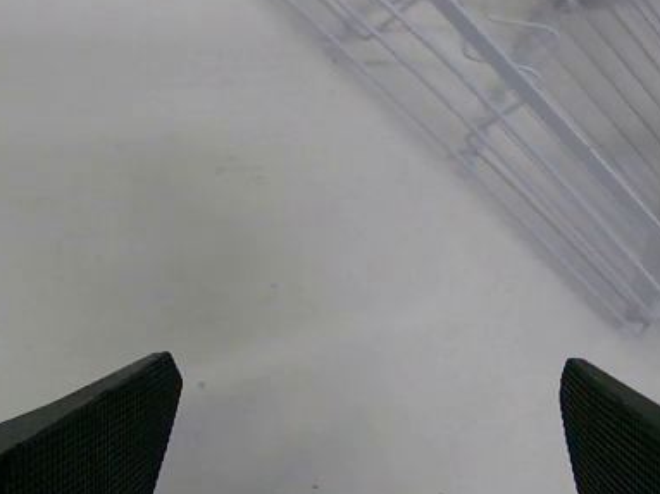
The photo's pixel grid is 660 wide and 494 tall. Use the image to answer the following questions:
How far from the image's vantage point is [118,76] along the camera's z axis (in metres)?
0.340

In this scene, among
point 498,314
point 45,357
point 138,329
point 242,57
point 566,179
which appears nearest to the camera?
point 45,357

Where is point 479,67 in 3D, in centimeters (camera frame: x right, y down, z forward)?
(10.4, -12.4, 46.8)

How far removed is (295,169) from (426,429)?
167 millimetres

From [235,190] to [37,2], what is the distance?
12.3 cm

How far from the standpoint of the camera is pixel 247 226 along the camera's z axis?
35.7 centimetres

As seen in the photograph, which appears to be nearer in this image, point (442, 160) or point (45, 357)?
point (45, 357)

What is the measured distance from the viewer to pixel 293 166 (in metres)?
0.378

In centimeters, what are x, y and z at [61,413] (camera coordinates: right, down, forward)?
(-4.2, 2.7, 10.9)

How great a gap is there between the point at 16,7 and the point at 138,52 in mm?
55

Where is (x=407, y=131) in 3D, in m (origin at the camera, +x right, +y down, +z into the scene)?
(0.049, -0.072, 0.423)

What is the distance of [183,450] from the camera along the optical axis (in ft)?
1.042

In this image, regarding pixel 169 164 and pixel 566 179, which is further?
pixel 566 179

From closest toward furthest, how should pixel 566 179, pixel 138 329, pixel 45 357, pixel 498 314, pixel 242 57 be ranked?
pixel 45 357 → pixel 138 329 → pixel 242 57 → pixel 498 314 → pixel 566 179

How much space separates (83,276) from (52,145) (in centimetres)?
6.1

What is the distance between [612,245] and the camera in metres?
0.503

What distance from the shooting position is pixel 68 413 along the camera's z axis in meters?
0.109

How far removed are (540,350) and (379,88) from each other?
0.664ft

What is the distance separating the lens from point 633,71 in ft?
1.816

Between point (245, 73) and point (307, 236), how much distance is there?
9.4 centimetres

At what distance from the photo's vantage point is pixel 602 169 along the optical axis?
346 millimetres

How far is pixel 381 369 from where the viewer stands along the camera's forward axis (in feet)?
1.244
